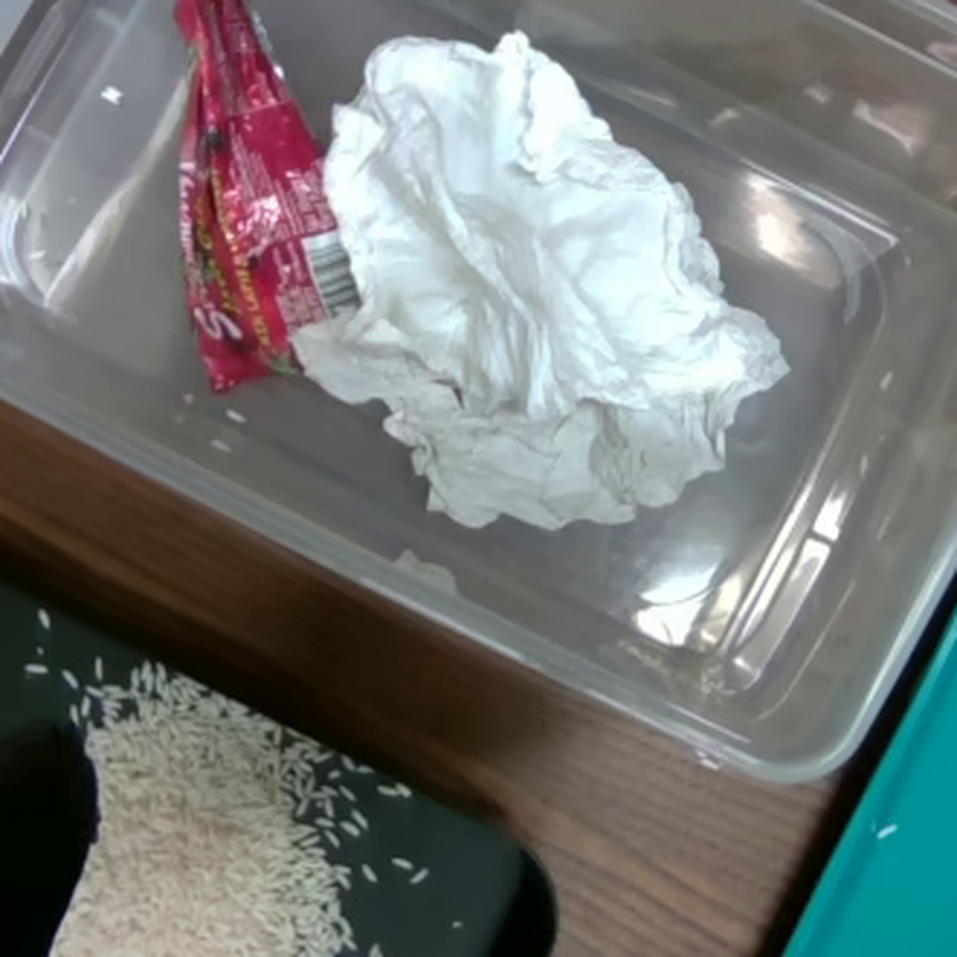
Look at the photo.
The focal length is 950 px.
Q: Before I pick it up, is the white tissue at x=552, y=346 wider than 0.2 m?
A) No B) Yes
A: A
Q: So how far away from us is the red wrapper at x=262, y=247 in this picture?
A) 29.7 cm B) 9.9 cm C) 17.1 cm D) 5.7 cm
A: A
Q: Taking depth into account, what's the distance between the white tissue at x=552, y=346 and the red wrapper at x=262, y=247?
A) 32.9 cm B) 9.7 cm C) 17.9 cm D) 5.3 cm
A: B
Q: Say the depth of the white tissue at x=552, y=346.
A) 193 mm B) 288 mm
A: B
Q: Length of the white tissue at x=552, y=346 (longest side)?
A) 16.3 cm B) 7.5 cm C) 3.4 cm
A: A
